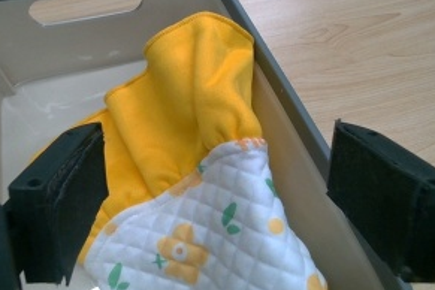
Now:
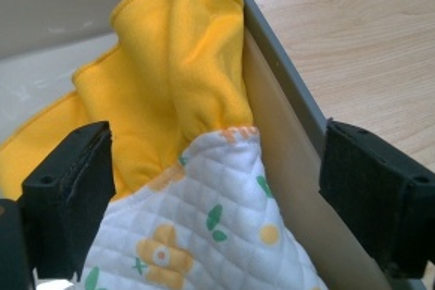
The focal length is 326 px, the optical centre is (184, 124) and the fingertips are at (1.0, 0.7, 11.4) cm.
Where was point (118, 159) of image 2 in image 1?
[142, 168]
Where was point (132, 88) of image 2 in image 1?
[156, 108]
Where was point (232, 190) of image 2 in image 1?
[245, 189]
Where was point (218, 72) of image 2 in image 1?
[235, 94]
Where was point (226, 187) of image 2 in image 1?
[240, 187]
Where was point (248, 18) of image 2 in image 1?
[257, 53]
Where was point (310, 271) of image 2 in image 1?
[309, 261]
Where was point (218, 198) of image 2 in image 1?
[233, 197]
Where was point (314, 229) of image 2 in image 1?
[311, 234]
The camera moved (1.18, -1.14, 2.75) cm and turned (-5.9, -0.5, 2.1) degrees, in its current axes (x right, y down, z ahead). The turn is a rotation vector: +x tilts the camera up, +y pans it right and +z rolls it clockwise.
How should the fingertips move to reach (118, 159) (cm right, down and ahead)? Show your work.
Same point in image 1: (142, 168)
Lens distortion: small
Without the rotation = (142, 168) rotated by (5.9, 0.5, -2.1) degrees = (146, 136)
Disparity in x = 146 - 118 = 28 px
Pixels from centre = 146 - 184 = -38 px
Depth = (focal length * move right - pixels from centre * move ahead) / disparity = (326 * 1.18 - (-38) * 2.75) / 28 = (384.68 - (-104.5)) / 28 = 489.18 / 28 = 17.5 cm
Right of the camera = (x - centre x) * depth / focal length = (118 - 184) * 17.5 / 326 = -3.5 cm
Down from the camera = (y - centre y) * depth / focal length = (159 - 124) * 17.5 / 326 = 1.9 cm
Offset = (right, down, depth) - fingertips = (-3.5, 1.9, 17.5) - (1.0, 0.7, 11.4) = (-4.5, 1.2, 6.1) cm
Would closing now pinch that exact spot? no
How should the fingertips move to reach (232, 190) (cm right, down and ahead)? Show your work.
Same point in image 1: (245, 189)
Lens distortion: small
Without the rotation = (245, 189) rotated by (5.9, 0.5, -2.1) degrees = (249, 152)
Disparity in y = 152 - 190 = -38 px
Pixels from centre = 152 - 124 = 28 px
Depth = (focal length * move down - pixels from centre * move ahead) / disparity = (326 * (-1.14) - 28 * 2.75) / (-38) = (-371.64 - 77) / (-38) = -448.64 / (-38) = 11.8 cm
Right of the camera = (x - centre x) * depth / focal length = (232 - 184) * 11.8 / 326 = 1.7 cm
Down from the camera = (y - centre y) * depth / focal length = (190 - 124) * 11.8 / 326 = 2.4 cm
Offset = (right, down, depth) - fingertips = (1.7, 2.4, 11.8) - (1.0, 0.7, 11.4) = (0.7, 1.7, 0.4) cm
Would closing now pinch that exact spot? maybe
